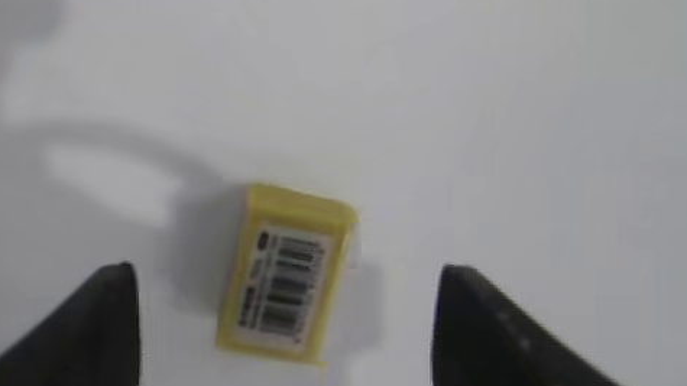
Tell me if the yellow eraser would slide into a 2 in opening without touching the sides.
Yes

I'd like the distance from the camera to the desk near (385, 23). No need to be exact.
6 in

